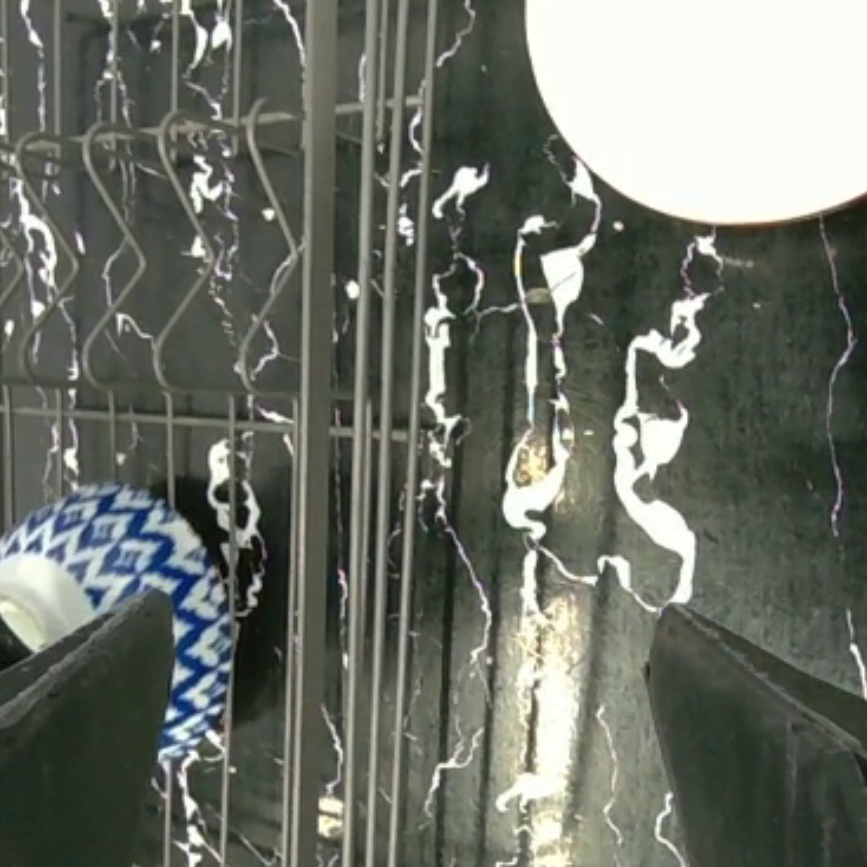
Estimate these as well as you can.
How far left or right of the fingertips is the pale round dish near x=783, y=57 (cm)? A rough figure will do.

9 centimeters right

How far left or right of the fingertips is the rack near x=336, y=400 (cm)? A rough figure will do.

3 centimeters left

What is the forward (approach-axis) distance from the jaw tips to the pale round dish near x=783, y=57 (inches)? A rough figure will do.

5 inches

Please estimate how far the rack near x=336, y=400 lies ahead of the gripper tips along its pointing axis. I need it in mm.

173 millimeters

